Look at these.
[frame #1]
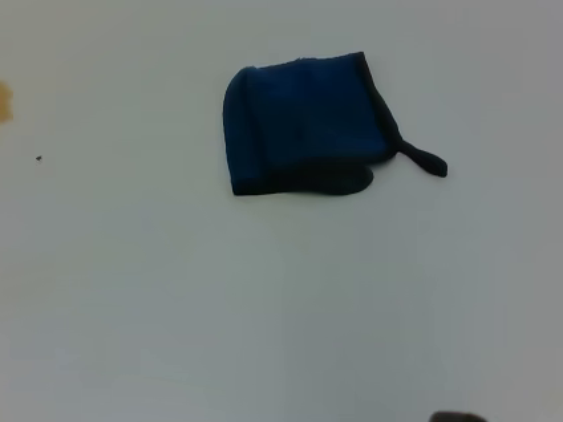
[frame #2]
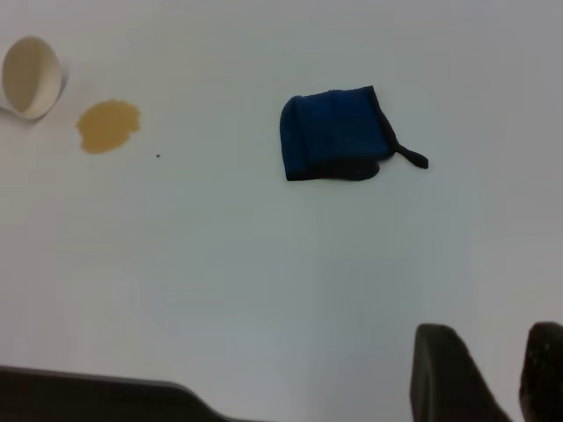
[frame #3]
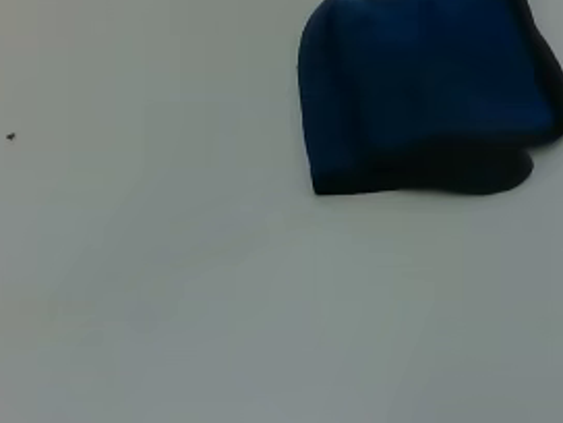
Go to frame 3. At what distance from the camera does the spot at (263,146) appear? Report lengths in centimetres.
59.7
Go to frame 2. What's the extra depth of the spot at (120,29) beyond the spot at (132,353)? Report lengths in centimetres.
23.2
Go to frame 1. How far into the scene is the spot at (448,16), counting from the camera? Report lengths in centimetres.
69.9
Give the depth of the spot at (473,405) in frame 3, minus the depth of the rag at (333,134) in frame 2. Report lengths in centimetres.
-7.9
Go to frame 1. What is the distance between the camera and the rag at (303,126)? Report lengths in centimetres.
60.3
